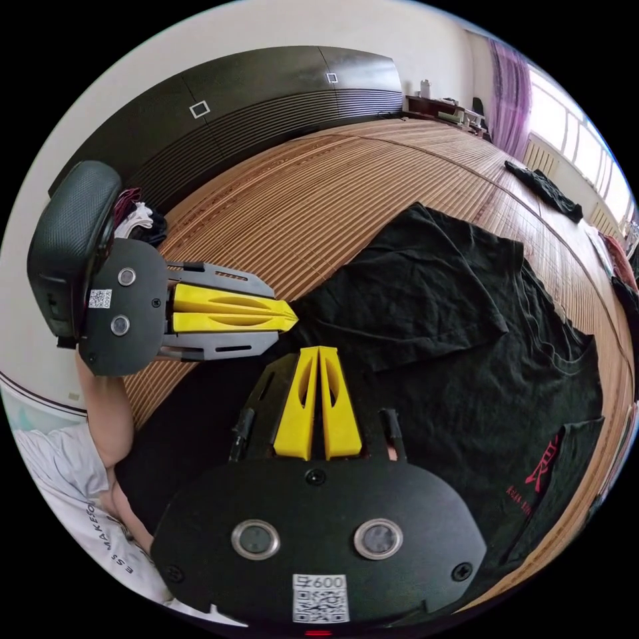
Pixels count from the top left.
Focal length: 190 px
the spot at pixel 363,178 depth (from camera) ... 47 centimetres
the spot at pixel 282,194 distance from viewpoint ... 51 centimetres
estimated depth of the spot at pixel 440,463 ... 19 centimetres
